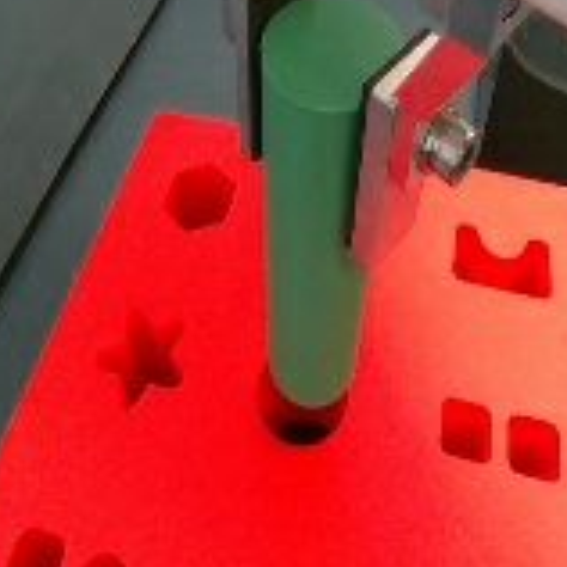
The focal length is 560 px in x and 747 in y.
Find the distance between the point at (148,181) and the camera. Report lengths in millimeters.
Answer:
276 millimeters
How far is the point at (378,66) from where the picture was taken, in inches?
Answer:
4.8 inches
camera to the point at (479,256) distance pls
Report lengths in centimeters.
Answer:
25.6 centimeters
